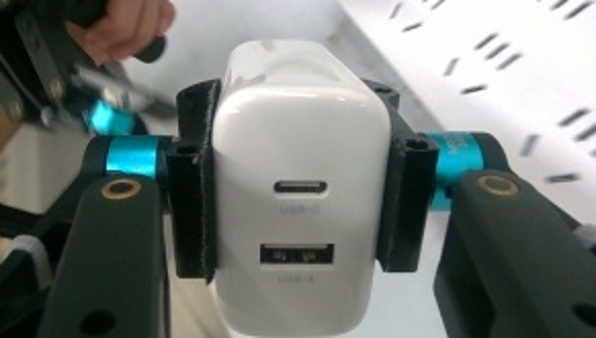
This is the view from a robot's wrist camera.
As the crow flies, the white USB charger at (298,181) to the spot at (367,144) is 15 millimeters.
Between the white USB charger at (298,181) and the spot at (21,164), the greater distance from the camera belongs to the spot at (21,164).
The estimated depth of the spot at (244,255) from the camera is 92 millimeters.
Measured in 3D, the distance from the spot at (37,252) to the spot at (369,193) is 60 millimeters.
